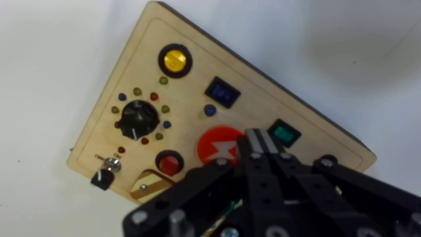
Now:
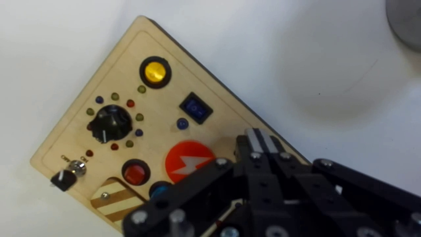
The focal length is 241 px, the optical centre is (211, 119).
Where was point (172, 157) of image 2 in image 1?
[204, 144]
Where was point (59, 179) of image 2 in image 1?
[98, 180]
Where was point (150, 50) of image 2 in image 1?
[167, 37]
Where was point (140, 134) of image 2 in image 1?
[169, 126]
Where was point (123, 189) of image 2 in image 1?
[160, 179]
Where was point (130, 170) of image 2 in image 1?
[164, 160]
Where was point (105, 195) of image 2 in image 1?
[143, 186]
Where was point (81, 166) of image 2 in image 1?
[115, 162]
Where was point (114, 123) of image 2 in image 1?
[141, 119]
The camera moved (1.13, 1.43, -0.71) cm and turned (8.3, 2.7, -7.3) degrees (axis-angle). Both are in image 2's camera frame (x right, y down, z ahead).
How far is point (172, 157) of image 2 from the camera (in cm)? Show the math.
Same point in image 1: (204, 144)
Lens distortion: small
With the camera's turn undone = (204, 144) rotated by (-8.3, -2.7, 7.3) degrees = (187, 178)
Disparity in y = 178 - 157 = 21 px
Pixels from centre = 178 - 119 = 59 px
Depth = (focal length × move down - pixels from centre × move ahead) / disparity = (241 × 1.43 - 59 × (-0.71)) / 21 = (344.63 - (-41.89)) / 21 = 386.52 / 21 = 18.4 cm
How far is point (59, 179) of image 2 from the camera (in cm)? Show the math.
Same point in image 1: (98, 180)
Lens distortion: small
With the camera's turn undone = (98, 180) rotated by (-8.3, -2.7, 7.3) degrees = (69, 204)
Disparity in y = 204 - 179 = 25 px
Pixels from centre = 204 - 119 = 85 px
Depth = (focal length × move down - pixels from centre × move ahead) / disparity = (241 × 1.43 - 85 × (-0.71)) / 25 = (344.63 - (-60.35)) / 25 = 404.98 / 25 = 16.2 cm
